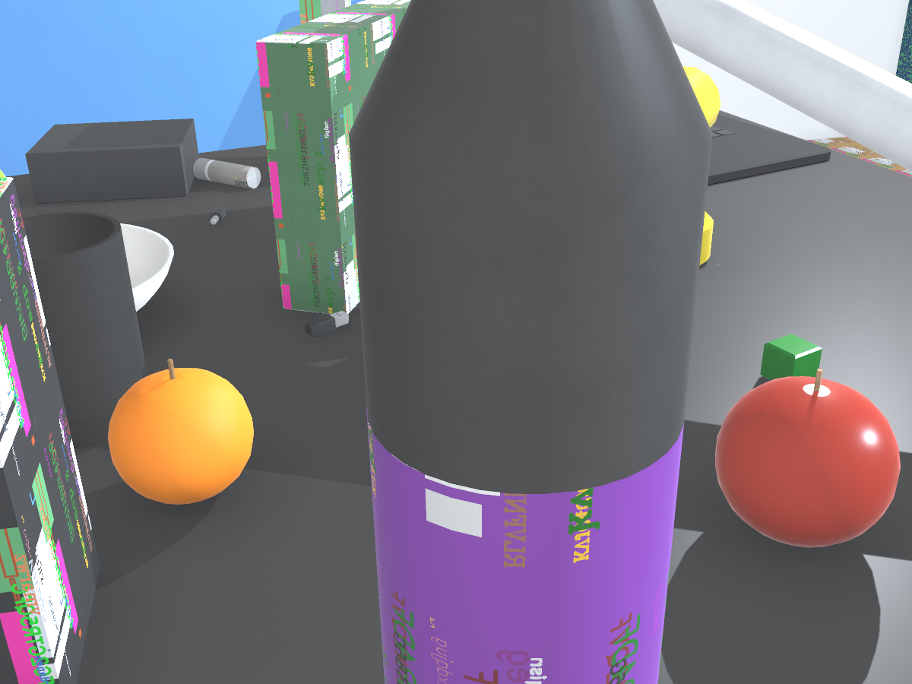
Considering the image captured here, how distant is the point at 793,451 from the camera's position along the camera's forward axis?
1.394 ft

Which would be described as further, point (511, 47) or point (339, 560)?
point (339, 560)

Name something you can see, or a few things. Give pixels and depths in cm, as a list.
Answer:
- plug [217, 215]: 87.3 cm
- box [113, 161]: 92.3 cm

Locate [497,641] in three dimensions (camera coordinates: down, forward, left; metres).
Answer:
(0.079, 0.261, -0.011)

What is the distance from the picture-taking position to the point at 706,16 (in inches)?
25.05

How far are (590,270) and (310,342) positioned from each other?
1.528 ft

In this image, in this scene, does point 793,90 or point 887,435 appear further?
point 793,90

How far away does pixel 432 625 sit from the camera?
0.268 m

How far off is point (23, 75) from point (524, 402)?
38.18 inches

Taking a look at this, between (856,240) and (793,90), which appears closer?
(793,90)

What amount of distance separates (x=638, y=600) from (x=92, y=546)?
0.278m

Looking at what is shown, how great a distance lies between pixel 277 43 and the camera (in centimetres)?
62.4

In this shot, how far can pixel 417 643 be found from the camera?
0.907ft

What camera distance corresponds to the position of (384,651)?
11.92 inches

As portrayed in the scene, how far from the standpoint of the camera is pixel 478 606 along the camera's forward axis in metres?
0.257

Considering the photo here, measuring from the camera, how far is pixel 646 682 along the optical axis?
29.0 centimetres

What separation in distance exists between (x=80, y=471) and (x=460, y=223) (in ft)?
1.269

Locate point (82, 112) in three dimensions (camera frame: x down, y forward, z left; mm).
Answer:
(-246, 1065, 401)
